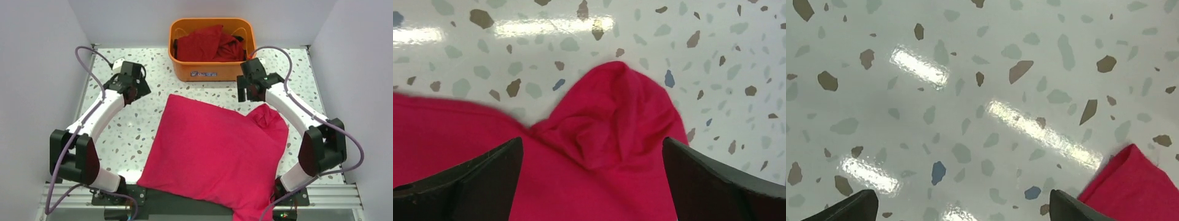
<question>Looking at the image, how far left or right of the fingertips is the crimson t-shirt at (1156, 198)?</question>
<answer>Right 7.1 in</answer>
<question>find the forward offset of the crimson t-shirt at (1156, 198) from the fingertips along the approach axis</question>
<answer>2.7 in</answer>
